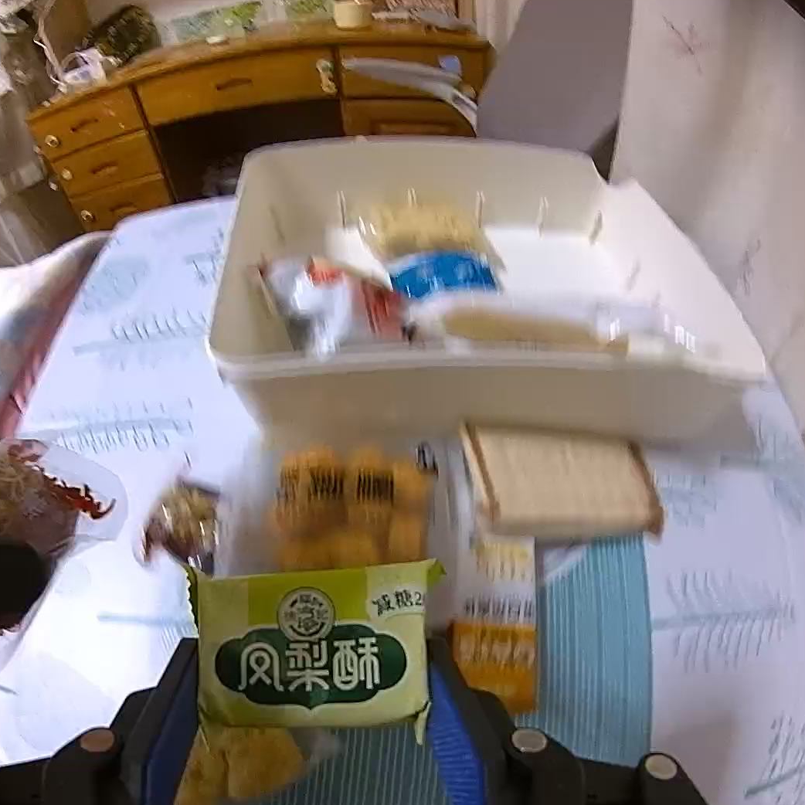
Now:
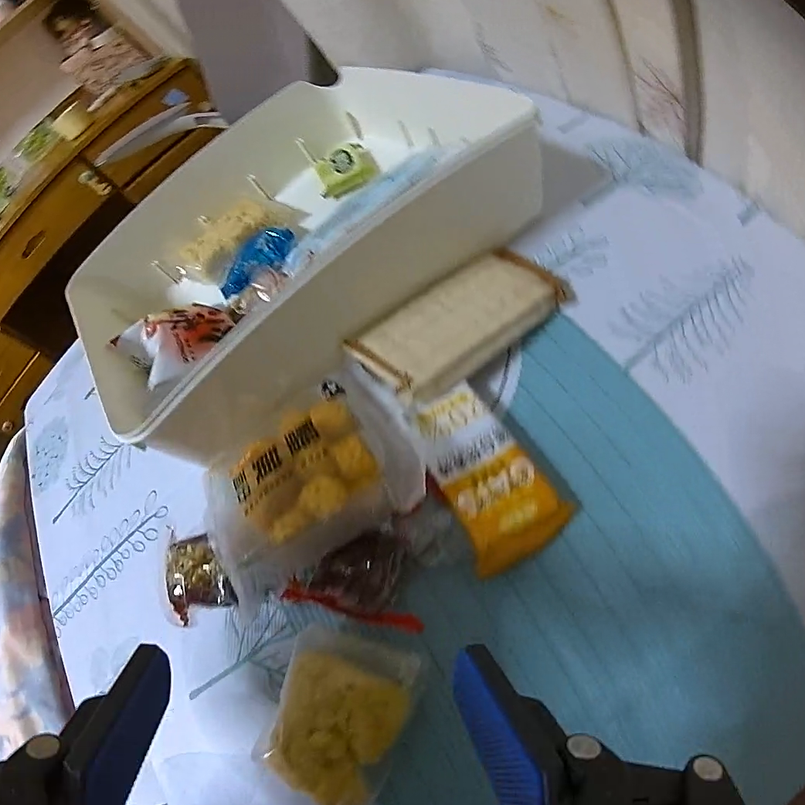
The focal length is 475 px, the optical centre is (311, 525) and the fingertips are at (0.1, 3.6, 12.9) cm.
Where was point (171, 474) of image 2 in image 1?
[220, 400]
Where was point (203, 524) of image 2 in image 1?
[223, 479]
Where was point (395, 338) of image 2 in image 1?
[509, 459]
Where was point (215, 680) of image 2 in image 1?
[134, 621]
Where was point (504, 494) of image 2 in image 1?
[498, 663]
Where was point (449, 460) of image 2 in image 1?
[476, 601]
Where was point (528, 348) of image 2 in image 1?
[596, 549]
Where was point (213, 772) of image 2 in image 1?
[74, 694]
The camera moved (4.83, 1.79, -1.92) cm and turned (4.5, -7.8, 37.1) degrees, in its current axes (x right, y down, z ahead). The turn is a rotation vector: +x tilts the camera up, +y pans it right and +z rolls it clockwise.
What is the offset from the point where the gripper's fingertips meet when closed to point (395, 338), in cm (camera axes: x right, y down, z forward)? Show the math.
In image 1: (509, 459)
Lens distortion: small
With the camera's turn undone = (509, 459) rotated by (-4.5, 7.8, -37.1) degrees = (507, 361)
Parallax in x = 507 − 395 = 112 px
Pixels from centre = 507 − 311 = 196 px
Depth = (focal length × move right − pixels from centre × move ahead) ÷ parallax = (475 × 4.83 − 196 × (-1.92)) ÷ 112 = (2294.25 − (-376.32)) ÷ 112 = 2670.57 ÷ 112 = 23.8 cm
Right of the camera ≈ 4.5 cm
Down from the camera ≈ -10.0 cm
From the fingertips = (right, down, depth) − fingertips = (4.5, -10.0, 23.8) − (0.1, 3.6, 12.9) = (4.4, -13.6, 10.9) cm
Would the fingertips close on that exact spot? no
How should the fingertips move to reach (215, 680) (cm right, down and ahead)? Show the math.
In image 1: (134, 621)
Lens distortion: small
With the camera's turn undone = (134, 621) rotated by (-4.5, 7.8, -37.1) degrees = (300, 722)
Parallax in x = 300 − 215 = 85 px
Pixels from centre = 300 − 311 = -11 px
Depth = (focal length × move right − pixels from centre × move ahead) ÷ parallax = (475 × 4.83 − (-11) × (-1.92)) ÷ 85 = (2294.25 − 21.12) ÷ 85 = 2273.13 ÷ 85 = 26.7 cm
Right of the camera ≈ -5.7 cm
Down from the camera ≈ 9.2 cm
From the fingertips = (right, down, depth) − fingertips = (-5.7, 9.2, 26.7) − (0.1, 3.6, 12.9) = (-5.8, 5.6, 13.8) cm
Would the fingertips close on that exact spot? no
